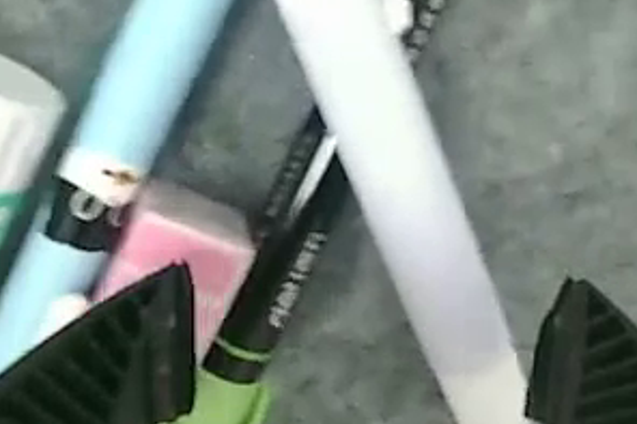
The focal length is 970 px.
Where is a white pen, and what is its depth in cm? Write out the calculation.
Position in the image: (313, 18)
Endpoints: (294, 46), (383, 8)
Span in the image = √((383 − 294)² + (46 − 8)²) = 97 px
Physical span ≈ 1.2 cm
Distance = focal length × physical span / span in the image = 970 × 1.2 / 97 = 12.0 cm
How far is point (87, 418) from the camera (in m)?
0.102
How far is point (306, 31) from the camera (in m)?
0.119
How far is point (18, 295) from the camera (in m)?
0.131
